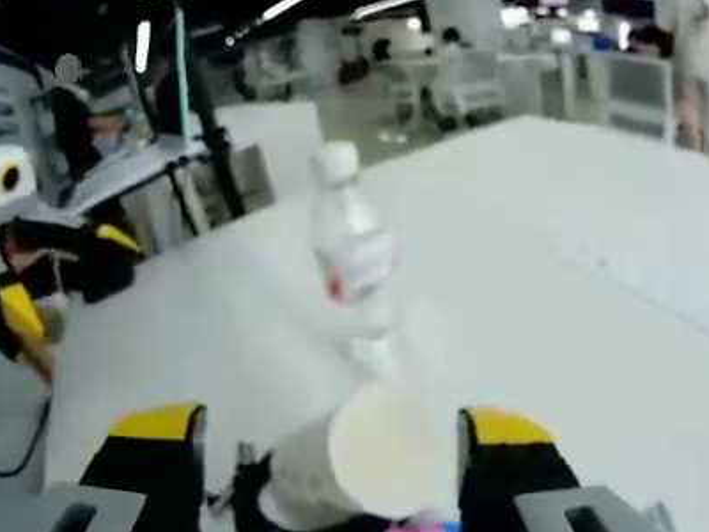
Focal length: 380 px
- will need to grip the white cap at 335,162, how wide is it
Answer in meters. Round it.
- Best guess: 0.03m.
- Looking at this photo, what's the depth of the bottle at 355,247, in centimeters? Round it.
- The depth is 26cm.
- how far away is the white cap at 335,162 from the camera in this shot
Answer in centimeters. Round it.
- Roughly 24cm.
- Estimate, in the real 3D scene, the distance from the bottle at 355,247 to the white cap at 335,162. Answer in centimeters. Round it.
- Close to 6cm.
